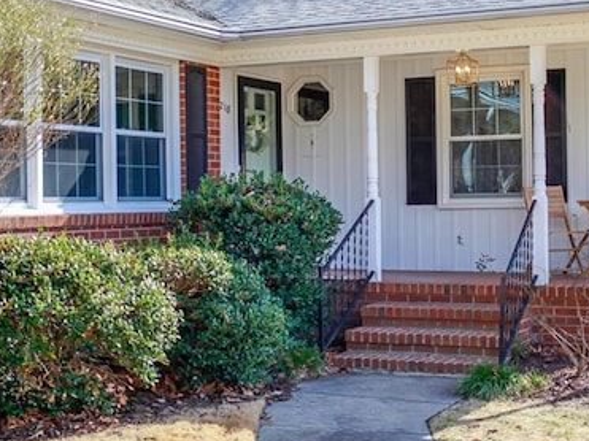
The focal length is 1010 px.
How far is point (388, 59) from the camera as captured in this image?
35.8ft

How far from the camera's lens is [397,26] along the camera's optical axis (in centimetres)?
899

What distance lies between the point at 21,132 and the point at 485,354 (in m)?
4.22

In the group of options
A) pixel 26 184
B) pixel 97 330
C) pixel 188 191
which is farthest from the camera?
pixel 188 191

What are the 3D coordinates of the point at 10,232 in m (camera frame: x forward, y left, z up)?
(7.84, 2.17, -0.09)

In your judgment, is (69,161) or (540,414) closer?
(540,414)

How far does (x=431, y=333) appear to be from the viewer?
337 inches

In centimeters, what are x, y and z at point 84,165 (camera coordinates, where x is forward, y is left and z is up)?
(878, 180, 47)

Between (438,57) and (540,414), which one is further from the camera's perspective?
(438,57)

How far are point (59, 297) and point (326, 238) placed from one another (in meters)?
3.41

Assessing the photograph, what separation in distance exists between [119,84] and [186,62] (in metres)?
0.90

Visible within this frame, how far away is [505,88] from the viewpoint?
10.4 metres

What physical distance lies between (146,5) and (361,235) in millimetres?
2977

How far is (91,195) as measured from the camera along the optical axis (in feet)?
29.1

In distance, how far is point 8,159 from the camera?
267 inches

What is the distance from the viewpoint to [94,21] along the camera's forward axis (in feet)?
27.5

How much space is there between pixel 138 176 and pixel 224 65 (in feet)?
5.26

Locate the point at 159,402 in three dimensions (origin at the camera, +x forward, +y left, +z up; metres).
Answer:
(6.95, 0.91, -1.23)

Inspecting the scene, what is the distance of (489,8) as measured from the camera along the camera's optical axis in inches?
338

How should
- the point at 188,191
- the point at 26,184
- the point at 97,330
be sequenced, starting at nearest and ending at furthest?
the point at 97,330, the point at 26,184, the point at 188,191

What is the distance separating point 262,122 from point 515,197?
290 cm

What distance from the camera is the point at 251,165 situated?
1100cm

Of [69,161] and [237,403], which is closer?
[237,403]
